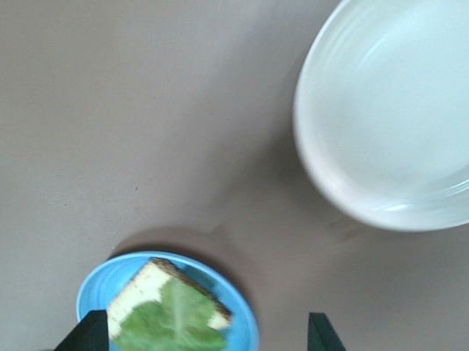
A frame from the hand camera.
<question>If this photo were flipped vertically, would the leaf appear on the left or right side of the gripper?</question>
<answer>Left.</answer>
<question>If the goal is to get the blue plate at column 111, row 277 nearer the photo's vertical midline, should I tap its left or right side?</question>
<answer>Left.</answer>
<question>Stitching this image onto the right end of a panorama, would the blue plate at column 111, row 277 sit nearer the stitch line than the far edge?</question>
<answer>Yes.</answer>
